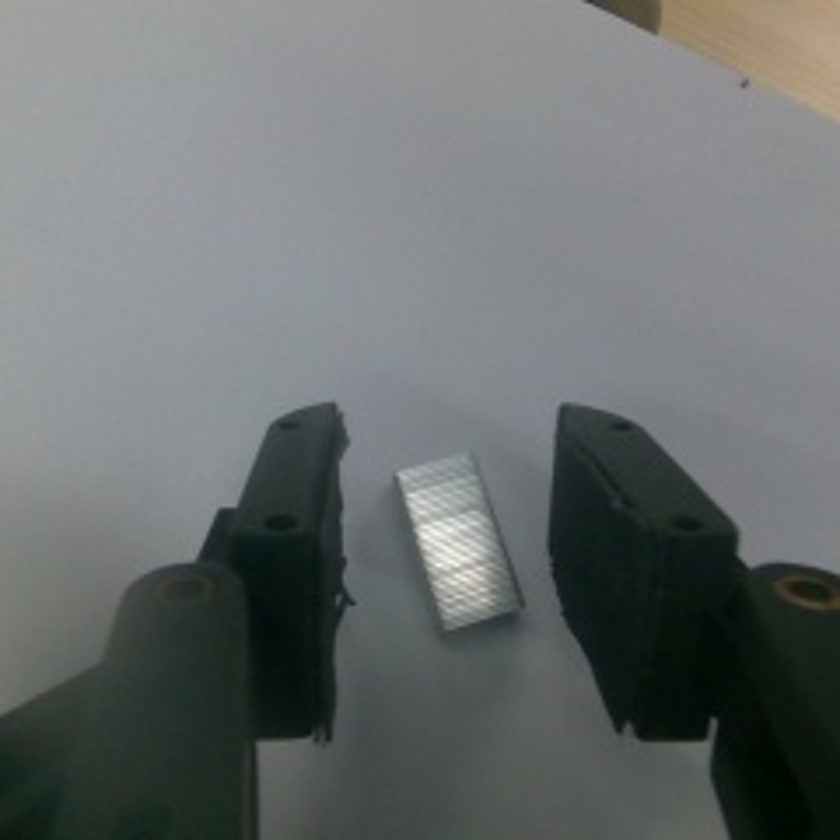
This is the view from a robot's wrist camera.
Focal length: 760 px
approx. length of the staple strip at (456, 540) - 2.4 centimetres
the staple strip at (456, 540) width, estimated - 1.2 centimetres
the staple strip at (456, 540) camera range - 11.0 centimetres
